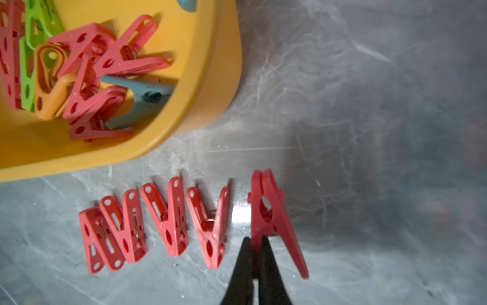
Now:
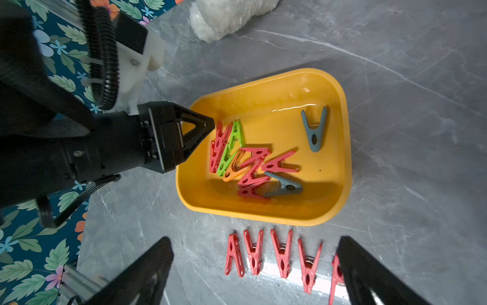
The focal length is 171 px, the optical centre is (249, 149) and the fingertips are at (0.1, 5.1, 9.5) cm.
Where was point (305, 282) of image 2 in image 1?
[207, 253]
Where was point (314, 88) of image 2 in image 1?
out of view
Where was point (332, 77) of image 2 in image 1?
out of view
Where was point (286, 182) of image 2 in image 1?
[142, 87]
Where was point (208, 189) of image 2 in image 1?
[27, 142]
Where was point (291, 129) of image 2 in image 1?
out of view
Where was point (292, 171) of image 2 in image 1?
[155, 63]
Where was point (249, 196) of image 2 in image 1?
[91, 136]
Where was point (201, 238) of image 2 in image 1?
[50, 227]
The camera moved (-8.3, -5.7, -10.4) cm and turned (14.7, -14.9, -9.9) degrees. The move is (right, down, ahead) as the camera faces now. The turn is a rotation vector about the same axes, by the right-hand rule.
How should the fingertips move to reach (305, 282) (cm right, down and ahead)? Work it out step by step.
In image 1: (207, 253)
Lens distortion: small
With the camera's turn undone = (207, 253) rotated by (-14.7, 14.9, 9.9) degrees = (224, 311)
Parallax in x = 224 - 305 = -81 px
Pixels from centre = 224 - 249 = -25 px
Depth = (focal length * move right - pixels from centre * move ahead) / parallax = (171 * (-8.3) - (-25) * (-10.4)) / (-81) = (-1419.3 - 260) / (-81) = -1679.3 / (-81) = 20.7 cm
Right of the camera ~ 6.8 cm
Down from the camera ~ 15.1 cm
From the fingertips = (right, down, depth) - fingertips = (6.8, 15.1, 20.7) - (0.1, 5.1, 9.5) = (6.7, 10.0, 11.2) cm
Would the fingertips close on that exact spot? no
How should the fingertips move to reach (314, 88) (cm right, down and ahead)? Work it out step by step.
In image 1: out of view, so can't triangulate
Estimated depth ~ 21.8 cm
Right of the camera ~ 8.3 cm
Down from the camera ~ -7.3 cm
From the fingertips = (right, down, depth) - fingertips = (8.3, -7.3, 21.8) - (0.1, 5.1, 9.5) = (8.2, -12.4, 12.3) cm
Would the fingertips close on that exact spot? no
